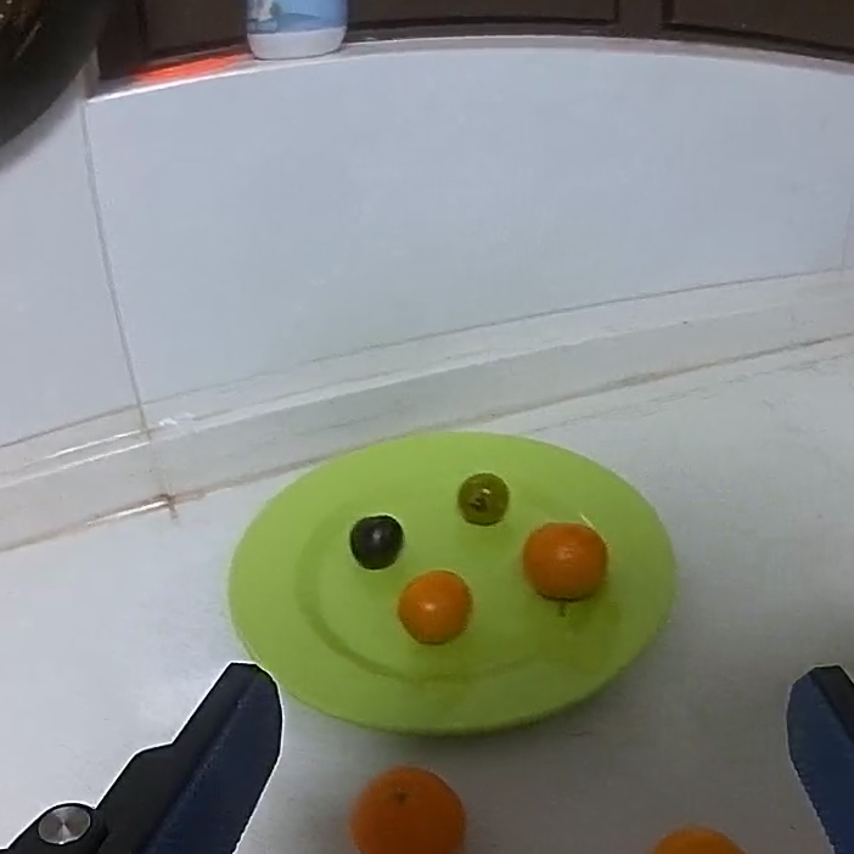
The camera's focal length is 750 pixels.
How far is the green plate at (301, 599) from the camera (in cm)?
36.3
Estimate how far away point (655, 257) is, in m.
0.529
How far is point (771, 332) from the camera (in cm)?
60.4
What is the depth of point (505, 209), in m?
0.455
